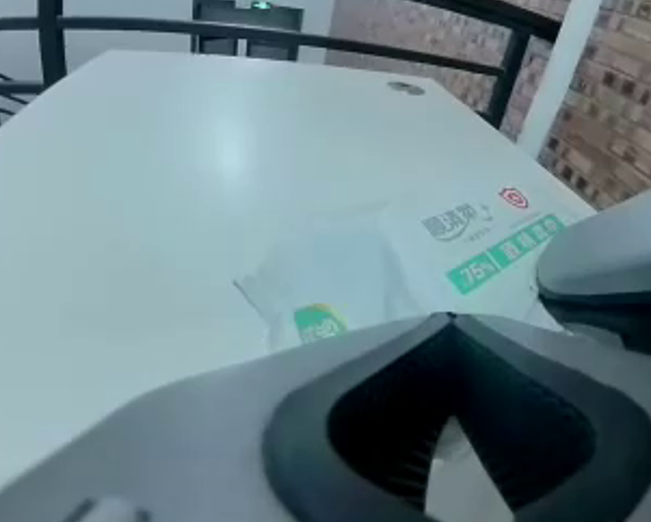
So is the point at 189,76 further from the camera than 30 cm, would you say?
Yes
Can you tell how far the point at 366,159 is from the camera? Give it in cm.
31.0 cm
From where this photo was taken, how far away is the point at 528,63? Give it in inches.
37.1 in
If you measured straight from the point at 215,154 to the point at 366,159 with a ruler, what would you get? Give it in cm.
13.9 cm
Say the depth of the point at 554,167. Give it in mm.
946 mm
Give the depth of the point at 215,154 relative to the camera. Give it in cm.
29.2 cm
